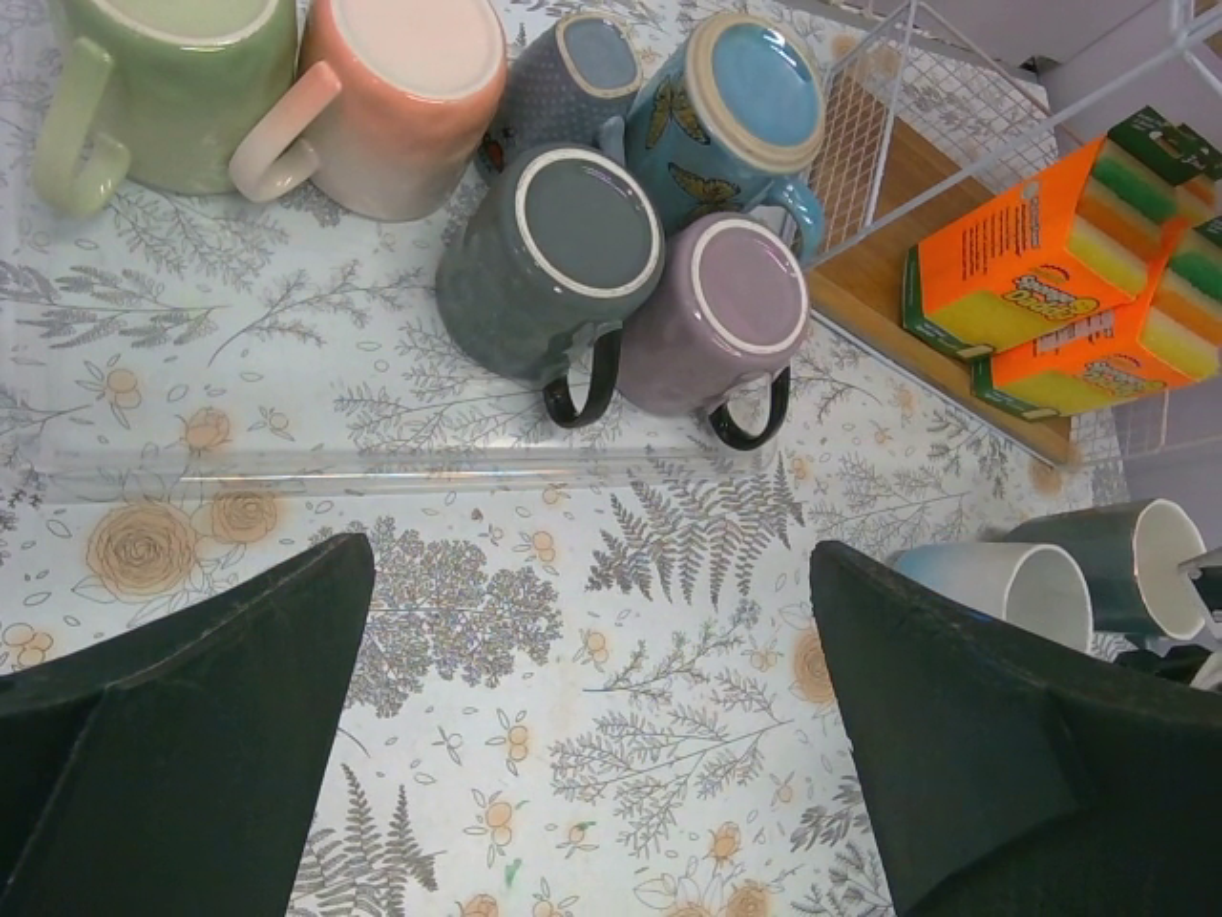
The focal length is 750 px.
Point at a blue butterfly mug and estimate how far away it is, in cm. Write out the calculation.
Location: (722, 134)
Edge pixels: (625, 137), (821, 141)
Span in pixels = √((821 - 625)² + (141 - 137)²) = 196 px
Actual span ≈ 9.7 cm
Depth = focal length · actual span / span in pixels = 750 · 9.7 / 196 = 37.1 cm
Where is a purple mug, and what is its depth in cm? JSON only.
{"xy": [718, 325], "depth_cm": 35.3}
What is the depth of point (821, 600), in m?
0.14
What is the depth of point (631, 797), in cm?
38.5
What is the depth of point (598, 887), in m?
0.37
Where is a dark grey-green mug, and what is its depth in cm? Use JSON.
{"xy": [558, 256], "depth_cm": 31.8}
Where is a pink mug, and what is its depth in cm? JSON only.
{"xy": [388, 109], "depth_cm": 30.1}
